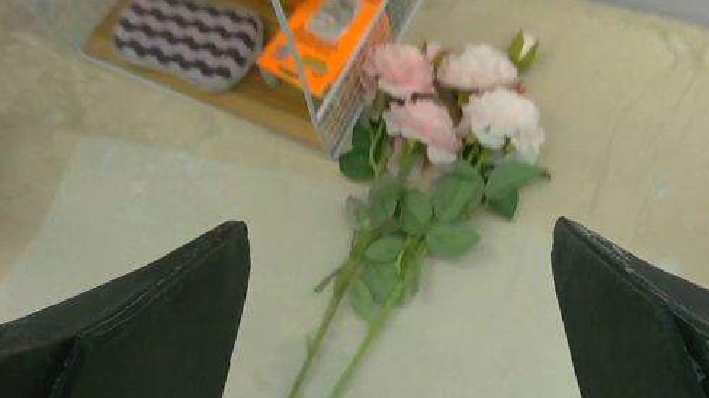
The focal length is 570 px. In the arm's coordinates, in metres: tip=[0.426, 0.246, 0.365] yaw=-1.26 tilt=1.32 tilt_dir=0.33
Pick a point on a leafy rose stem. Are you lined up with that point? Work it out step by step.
Leafy rose stem: at (417, 243)
Going straight down, the gripper lands at: (436, 368)
Error right in the picture ≈ -0.012 m
Error up in the picture ≈ 0.095 m
Picture right, in the arm's axes = (cos(yaw), sin(yaw)) = (cos(-1.26), sin(-1.26)) = (0.306, -0.952)
Picture up, in the arm's axes = (-sin(yaw), cos(yaw)) = (0.952, 0.306)
Move = error right × picture right + error up × picture up = -0.012 × (0.306, -0.952) + 0.095 × (0.952, 0.306) = (0.087, 0.040) m
Target = tip + move = (0.426, 0.246) + (0.087, 0.040) = (0.513, 0.286) m
Length of the move = √(0.087² + 0.040²) = 0.096 m
Lined up (within 0.02 m)? 0.096 ≥ 0.02, so no
